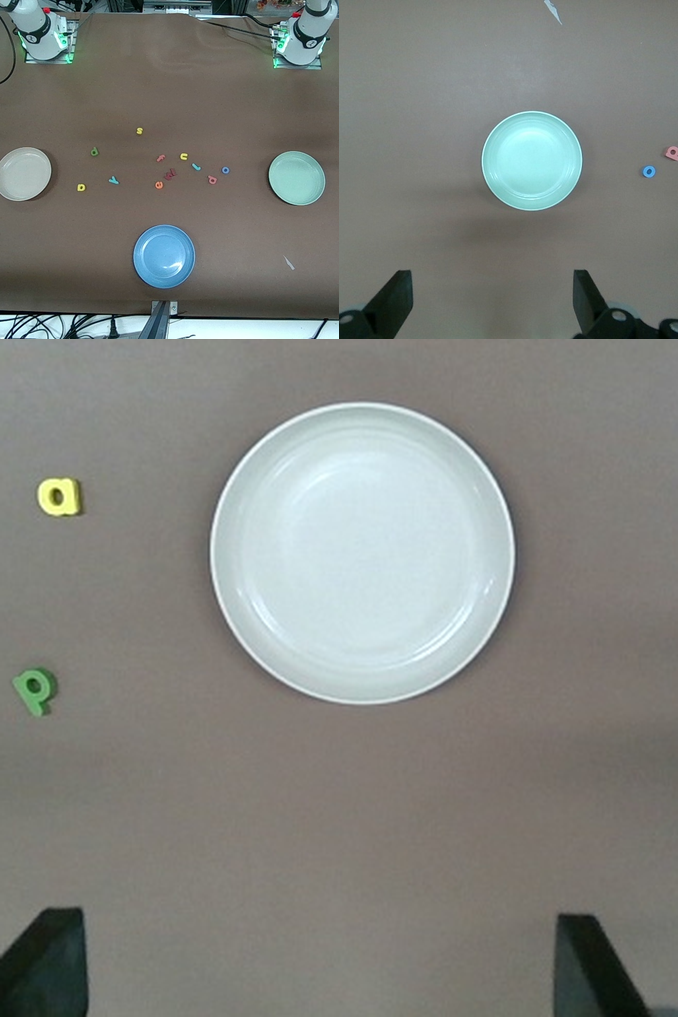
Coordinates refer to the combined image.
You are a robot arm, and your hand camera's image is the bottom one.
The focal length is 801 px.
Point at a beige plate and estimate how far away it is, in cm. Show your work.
Pixel: (359, 551)
Edge pixels: (209, 554), (516, 554)
Apparent span = 516 - 209 = 307 px
Actual span ≈ 20.1 cm
Depth = focal length · actual span / apparent span = 801 · 20.1 / 307 = 52.4 cm
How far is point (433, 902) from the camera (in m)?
0.603
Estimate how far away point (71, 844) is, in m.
0.601
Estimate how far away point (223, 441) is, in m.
0.530
